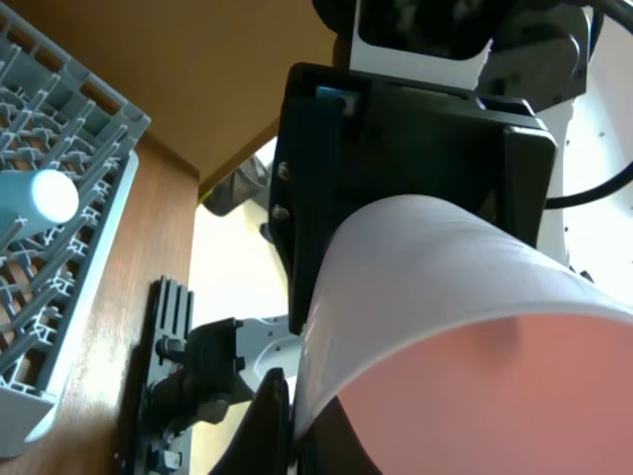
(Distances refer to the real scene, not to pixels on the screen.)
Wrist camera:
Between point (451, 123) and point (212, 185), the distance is 81.4 centimetres.
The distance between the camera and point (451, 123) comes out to 16.1 centimetres.
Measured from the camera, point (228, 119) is 81.0 centimetres away.
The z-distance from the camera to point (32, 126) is 58.8 centimetres.
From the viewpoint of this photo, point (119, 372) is 50.5 centimetres away.
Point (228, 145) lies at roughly 85.4 centimetres from the camera.
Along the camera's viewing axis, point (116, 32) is 66.7 centimetres out.
